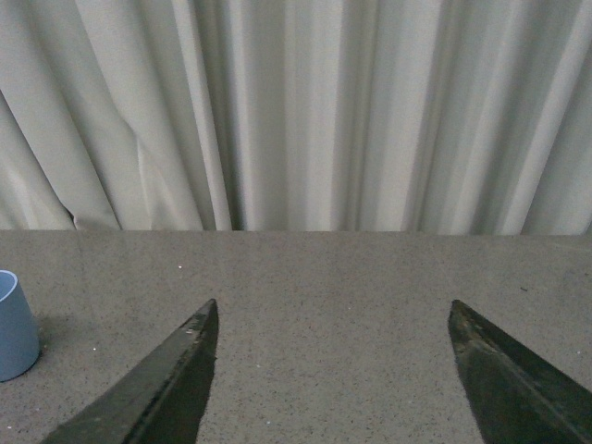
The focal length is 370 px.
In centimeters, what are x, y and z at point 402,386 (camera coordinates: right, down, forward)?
(11.6, 17.5, 40.0)

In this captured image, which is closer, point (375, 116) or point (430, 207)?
point (375, 116)

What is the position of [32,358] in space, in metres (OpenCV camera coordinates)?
(-0.305, 0.153, 0.422)

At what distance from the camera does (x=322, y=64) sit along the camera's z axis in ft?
1.822

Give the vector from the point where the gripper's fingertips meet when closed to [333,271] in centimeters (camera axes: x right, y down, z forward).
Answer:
(5.0, 4.8, 47.9)

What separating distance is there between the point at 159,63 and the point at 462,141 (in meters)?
0.506

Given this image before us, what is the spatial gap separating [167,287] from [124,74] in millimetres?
311

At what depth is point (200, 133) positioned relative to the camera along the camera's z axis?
0.588m

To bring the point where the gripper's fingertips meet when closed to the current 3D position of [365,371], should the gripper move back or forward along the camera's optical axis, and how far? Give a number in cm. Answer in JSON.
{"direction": "forward", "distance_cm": 31.6}

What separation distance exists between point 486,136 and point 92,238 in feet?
2.308

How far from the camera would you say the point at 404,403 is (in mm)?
381

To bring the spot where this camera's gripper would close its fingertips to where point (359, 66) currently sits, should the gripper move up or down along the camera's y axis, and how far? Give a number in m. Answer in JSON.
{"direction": "up", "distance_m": 0.274}

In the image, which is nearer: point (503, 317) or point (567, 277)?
point (503, 317)

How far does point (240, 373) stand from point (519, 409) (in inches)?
15.01

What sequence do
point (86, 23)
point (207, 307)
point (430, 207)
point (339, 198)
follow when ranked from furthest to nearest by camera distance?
point (430, 207) → point (339, 198) → point (86, 23) → point (207, 307)

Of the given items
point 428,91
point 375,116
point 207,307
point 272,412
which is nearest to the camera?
point 207,307

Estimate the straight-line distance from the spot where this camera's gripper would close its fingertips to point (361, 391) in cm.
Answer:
33.8

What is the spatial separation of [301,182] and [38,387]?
1.596ft

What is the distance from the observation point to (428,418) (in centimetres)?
36.7

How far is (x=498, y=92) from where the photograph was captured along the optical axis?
1.844ft

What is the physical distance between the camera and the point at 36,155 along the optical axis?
576 millimetres

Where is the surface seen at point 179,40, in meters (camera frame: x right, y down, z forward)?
(-0.173, -0.276, 0.541)

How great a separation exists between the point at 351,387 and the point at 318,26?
48.7cm

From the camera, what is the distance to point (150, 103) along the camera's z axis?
547 mm

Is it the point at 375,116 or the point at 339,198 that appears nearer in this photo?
the point at 375,116

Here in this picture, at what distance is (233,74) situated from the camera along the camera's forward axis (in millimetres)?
562

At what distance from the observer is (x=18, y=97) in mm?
519
